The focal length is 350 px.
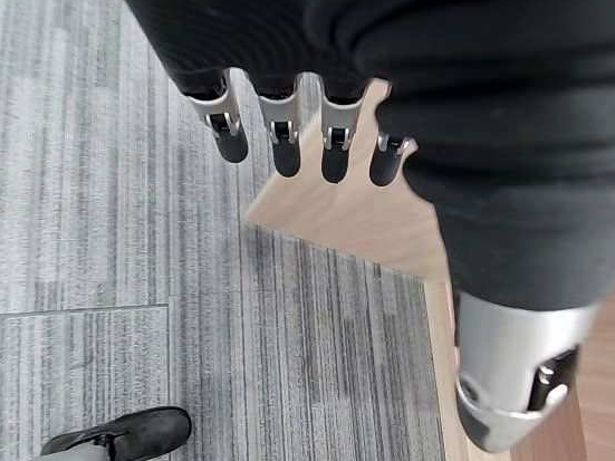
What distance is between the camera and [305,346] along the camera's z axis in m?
0.539

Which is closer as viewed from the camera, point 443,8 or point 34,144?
point 443,8

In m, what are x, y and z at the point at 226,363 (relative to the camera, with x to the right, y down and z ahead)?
(-0.119, 0.194, 0.493)

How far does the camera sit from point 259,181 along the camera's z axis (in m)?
0.573

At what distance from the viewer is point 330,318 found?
56.6 cm

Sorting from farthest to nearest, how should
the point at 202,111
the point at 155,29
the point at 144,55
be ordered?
the point at 144,55
the point at 202,111
the point at 155,29

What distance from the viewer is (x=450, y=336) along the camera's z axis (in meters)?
0.594

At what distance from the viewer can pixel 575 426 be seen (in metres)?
0.613

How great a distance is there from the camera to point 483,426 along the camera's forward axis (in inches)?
2.80

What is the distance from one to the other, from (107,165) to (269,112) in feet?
1.453

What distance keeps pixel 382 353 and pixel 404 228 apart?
27.7 cm

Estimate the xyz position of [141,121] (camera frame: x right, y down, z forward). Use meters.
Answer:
(-0.243, -0.159, 0.525)

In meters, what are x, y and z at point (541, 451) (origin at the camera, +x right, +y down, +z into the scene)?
(0.406, 0.383, 0.570)

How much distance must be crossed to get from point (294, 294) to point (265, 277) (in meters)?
0.055

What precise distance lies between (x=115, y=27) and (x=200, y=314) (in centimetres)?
44.6

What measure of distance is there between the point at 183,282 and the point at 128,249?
0.279 ft

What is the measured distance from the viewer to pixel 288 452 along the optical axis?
0.493 m

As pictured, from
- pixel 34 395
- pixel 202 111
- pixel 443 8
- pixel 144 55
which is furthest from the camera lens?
pixel 144 55

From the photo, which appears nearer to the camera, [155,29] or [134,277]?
[155,29]

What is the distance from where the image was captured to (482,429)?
0.071 m

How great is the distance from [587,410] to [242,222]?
70.4 cm

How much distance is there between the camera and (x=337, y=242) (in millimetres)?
539

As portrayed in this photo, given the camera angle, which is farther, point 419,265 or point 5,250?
point 419,265
